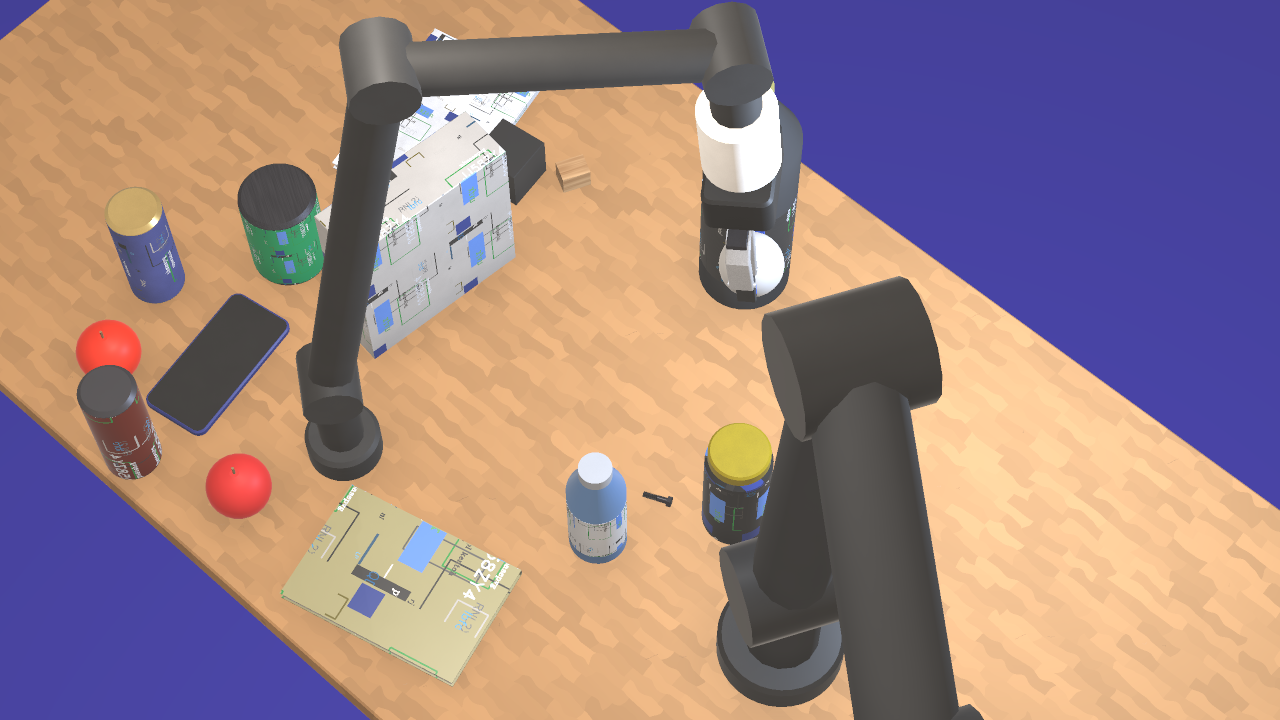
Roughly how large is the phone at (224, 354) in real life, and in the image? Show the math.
Actual span ≈ 14.3 cm
Edge pixels: (171, 420), (264, 307)
Apparent span = √((264 − 171)² + (420 − 307)²) = 146 px
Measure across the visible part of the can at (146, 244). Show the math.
Actual span ≈ 5.2 cm
Edge pixels: (118, 254), (172, 236)
Apparent span = √((172 − 118)² + (254 − 236)²) = 57 px
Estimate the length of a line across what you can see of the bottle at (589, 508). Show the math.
Actual span ≈ 5.2 cm
Edge pixels: (567, 508), (626, 508)
Apparent span = 626 − 567 = 59 px
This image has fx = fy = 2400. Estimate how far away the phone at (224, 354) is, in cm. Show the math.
Distance from the camera = focal length × actual span ÷ apparent span = 2400 × 14.3 ÷ 146 = 235.1 cm
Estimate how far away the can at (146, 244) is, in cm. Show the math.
Distance from the camera = focal length × actual span ÷ apparent span = 2400 × 5.2 ÷ 57 = 218.9 cm
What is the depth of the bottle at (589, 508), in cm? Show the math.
Distance from the camera = focal length × actual span ÷ apparent span = 2400 × 5.2 ÷ 59 = 211.5 cm
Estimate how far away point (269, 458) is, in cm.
223.1
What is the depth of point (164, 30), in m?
2.464
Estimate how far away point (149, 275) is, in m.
2.259
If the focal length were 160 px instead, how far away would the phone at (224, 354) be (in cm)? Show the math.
Distance from the camera = focal length × actual span ÷ apparent span = 160 × 14.3 ÷ 146 = 15.7 cm
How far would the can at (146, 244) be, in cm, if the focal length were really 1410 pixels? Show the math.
Distance from the camera = focal length × actual span ÷ apparent span = 1410 × 5.2 ÷ 57 = 128.6 cm
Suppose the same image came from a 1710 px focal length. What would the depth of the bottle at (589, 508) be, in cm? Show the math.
Distance from the camera = focal length × actual span ÷ apparent span = 1710 × 5.2 ÷ 59 = 150.7 cm
